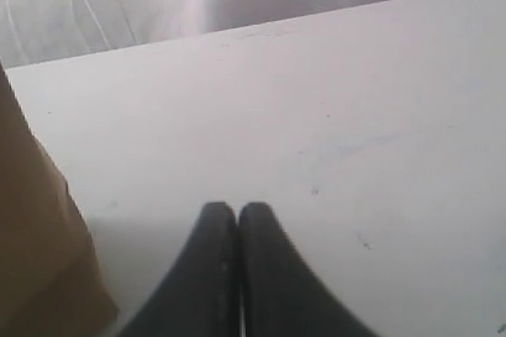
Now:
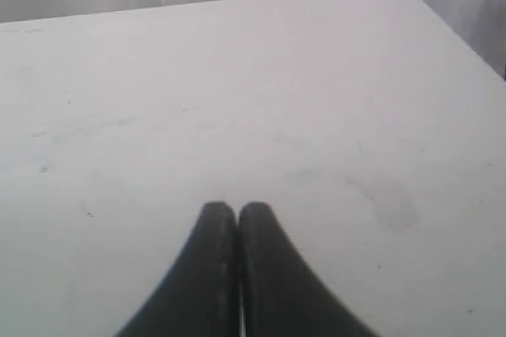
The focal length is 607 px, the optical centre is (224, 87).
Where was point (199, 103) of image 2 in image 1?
[466, 118]
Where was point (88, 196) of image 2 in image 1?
[361, 225]
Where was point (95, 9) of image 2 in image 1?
[337, 1]
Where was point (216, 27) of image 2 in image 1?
[475, 22]
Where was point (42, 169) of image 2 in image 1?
[313, 191]
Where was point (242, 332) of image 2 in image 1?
on the gripper
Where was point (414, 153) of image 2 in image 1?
out of view
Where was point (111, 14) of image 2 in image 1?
[356, 9]
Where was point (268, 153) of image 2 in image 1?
out of view
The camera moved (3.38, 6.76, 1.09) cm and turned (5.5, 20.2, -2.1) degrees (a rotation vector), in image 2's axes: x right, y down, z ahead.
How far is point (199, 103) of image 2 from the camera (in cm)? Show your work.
In image 1: (466, 118)
Lens distortion: small
Without the rotation = (466, 118) rotated by (-5.5, -20.2, 2.1) degrees = (239, 178)
Disparity in y = 178 - 103 = 75 px
Pixels from centre = 178 - 87 = 91 px
Depth = (focal length * move down - pixels from centre * move ahead) / disparity = (607 * 6.76 - 91 * 1.09) / 75 = (4103.32 - 99.19) / 75 = 4004.13 / 75 = 53.4 cm
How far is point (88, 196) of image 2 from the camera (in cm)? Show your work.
In image 1: (361, 225)
Lens distortion: small
Without the rotation = (361, 225) rotated by (-5.5, -20.2, 2.1) degrees = (139, 287)
Disparity in y = 287 - 196 = 91 px
Pixels from centre = 287 - 87 = 200 px
Depth = (focal length * move down - pixels from centre * move ahead) / disparity = (607 * 6.76 - 200 * 1.09) / 91 = (4103.32 - 218) / 91 = 3885.32 / 91 = 42.7 cm
